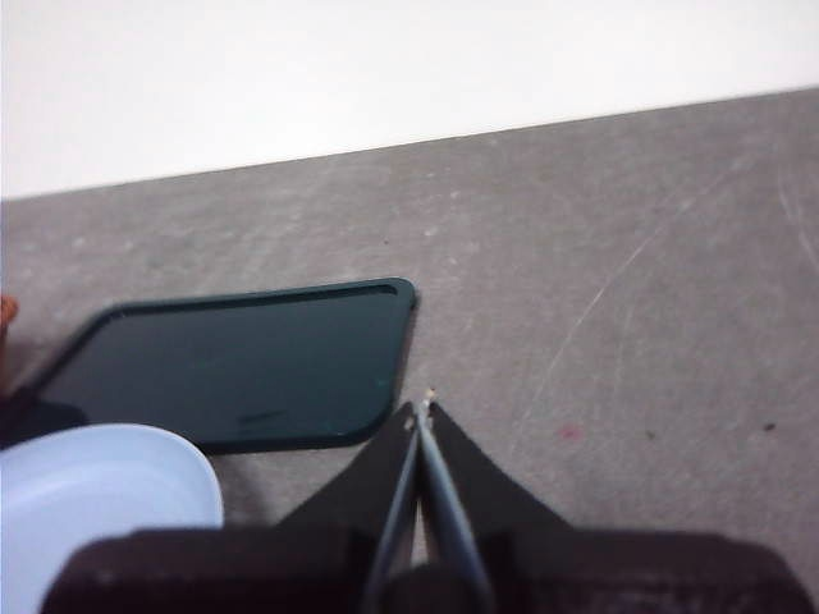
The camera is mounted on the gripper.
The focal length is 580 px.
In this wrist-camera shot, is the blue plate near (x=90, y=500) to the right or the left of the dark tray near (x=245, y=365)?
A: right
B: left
B
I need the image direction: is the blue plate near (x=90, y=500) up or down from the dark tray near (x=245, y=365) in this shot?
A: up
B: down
B
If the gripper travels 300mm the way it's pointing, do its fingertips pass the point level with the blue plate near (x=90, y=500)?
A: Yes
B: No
A
